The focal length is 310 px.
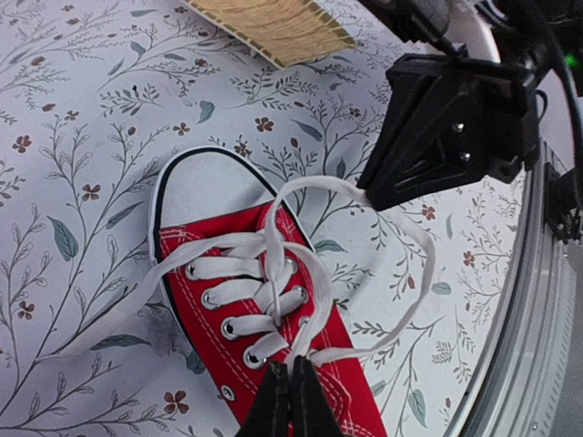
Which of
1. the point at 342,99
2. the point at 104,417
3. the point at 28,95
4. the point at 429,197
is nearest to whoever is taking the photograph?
the point at 104,417

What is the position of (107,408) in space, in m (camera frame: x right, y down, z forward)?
(-0.098, 0.105, 0.126)

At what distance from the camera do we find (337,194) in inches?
9.53

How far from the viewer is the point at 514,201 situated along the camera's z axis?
0.346 metres

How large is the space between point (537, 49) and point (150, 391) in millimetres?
318

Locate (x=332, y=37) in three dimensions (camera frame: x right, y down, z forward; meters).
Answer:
(0.048, -0.198, 0.308)

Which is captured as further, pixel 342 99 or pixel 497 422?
pixel 342 99

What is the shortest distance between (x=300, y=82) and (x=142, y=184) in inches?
7.34

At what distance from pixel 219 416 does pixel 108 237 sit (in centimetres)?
12.4

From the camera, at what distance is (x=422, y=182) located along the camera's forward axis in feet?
0.526

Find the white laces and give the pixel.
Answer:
(239, 293)

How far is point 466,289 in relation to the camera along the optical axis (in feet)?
0.806

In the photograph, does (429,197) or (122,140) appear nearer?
(122,140)

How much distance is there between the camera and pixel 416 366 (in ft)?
0.645

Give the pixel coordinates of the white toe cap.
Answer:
[205, 187]

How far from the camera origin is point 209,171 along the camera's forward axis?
0.521 feet

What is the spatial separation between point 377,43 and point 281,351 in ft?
1.459

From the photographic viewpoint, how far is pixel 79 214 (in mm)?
167

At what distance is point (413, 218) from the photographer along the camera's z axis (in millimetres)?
260
